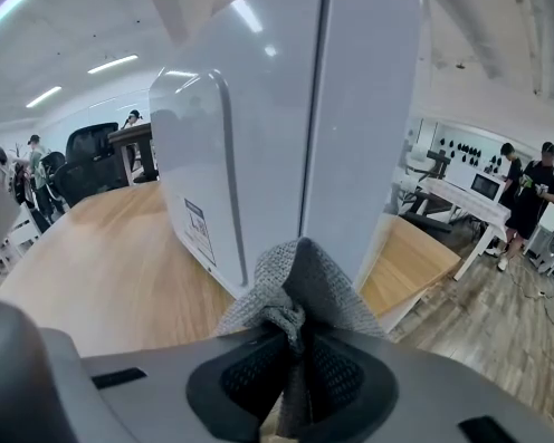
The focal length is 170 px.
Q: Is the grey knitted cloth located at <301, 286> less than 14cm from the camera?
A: Yes
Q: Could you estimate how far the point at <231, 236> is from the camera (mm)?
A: 134mm.
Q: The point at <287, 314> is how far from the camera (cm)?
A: 8.3cm.
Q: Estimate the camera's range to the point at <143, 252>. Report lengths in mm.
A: I'd say 280mm.
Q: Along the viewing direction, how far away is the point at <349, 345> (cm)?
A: About 5.9cm from the camera.
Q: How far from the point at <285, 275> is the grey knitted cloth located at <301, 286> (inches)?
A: It's about 0.5in.
